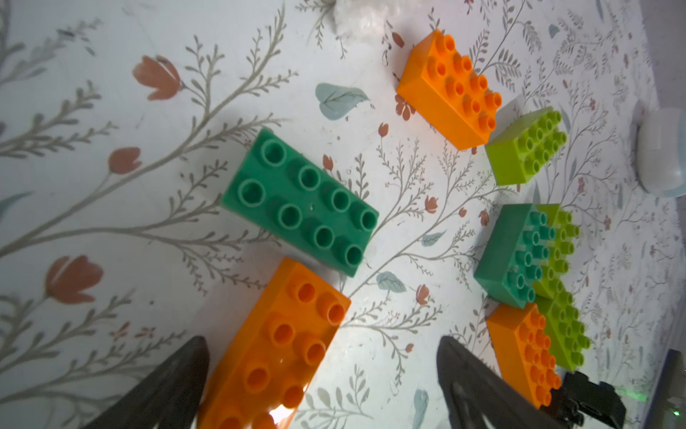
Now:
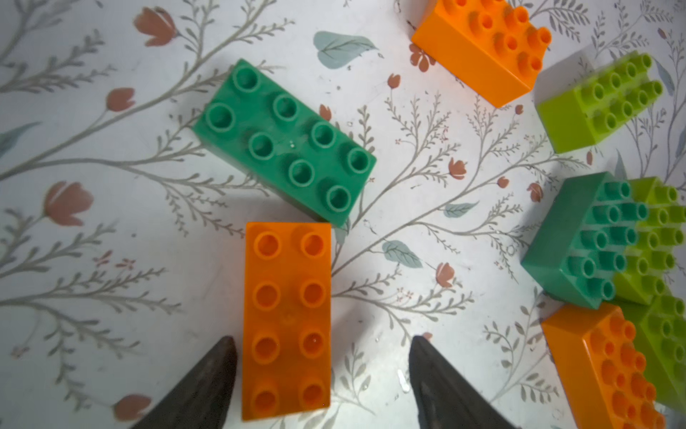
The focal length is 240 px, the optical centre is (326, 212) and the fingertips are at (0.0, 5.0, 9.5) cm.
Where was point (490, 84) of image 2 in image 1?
[457, 134]
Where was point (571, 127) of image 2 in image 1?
[510, 168]
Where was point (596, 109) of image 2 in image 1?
[526, 155]
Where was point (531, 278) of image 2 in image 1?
[480, 286]
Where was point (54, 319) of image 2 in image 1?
[71, 403]
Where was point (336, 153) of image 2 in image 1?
[347, 213]
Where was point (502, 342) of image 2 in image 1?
[461, 340]
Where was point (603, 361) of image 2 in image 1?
[526, 346]
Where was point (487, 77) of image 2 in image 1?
[456, 129]
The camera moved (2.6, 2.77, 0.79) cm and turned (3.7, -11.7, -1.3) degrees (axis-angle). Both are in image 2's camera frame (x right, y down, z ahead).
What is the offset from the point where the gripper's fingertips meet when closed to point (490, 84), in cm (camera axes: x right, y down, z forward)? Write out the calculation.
In image 1: (457, 134)
Lens distortion: small
With the camera's turn undone = (457, 134) rotated by (-3.7, 11.7, 1.3) degrees = (528, 145)
Parallax in y = 145 - 84 = 61 px
Pixels from centre = 145 - 212 = -67 px
Depth = (focal length × move down - pixels from centre × move ahead) / parallax = (240 × 2.77 - (-67) × 0.79) / 61 = (664.8 - (-52.93)) / 61 = 717.73 / 61 = 11.8 cm
Right of the camera ≈ 8.1 cm
Down from the camera ≈ -5.9 cm
Offset = (right, down, depth) - fingertips = (8.1, -5.9, 11.8) - (0.0, 5.0, 9.5) = (8.1, -10.9, 2.3) cm
Between the fingers? no
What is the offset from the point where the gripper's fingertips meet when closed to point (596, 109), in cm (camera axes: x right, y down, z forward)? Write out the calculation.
In image 1: (526, 155)
Lens distortion: small
With the camera's turn undone = (526, 155) rotated by (-3.7, 11.7, 1.3) degrees = (625, 166)
Parallax in y = 166 - 109 = 57 px
Pixels from centre = 166 - 212 = -46 px
Depth = (focal length × move down - pixels from centre × move ahead) / parallax = (240 × 2.77 - (-46) × 0.79) / 57 = (664.8 - (-36.34)) / 57 = 701.14 / 57 = 12.3 cm
Right of the camera ≈ 13.9 cm
Down from the camera ≈ -4.9 cm
Offset = (right, down, depth) - fingertips = (13.9, -4.9, 12.3) - (0.0, 5.0, 9.5) = (13.9, -9.9, 2.8) cm
Between the fingers? no
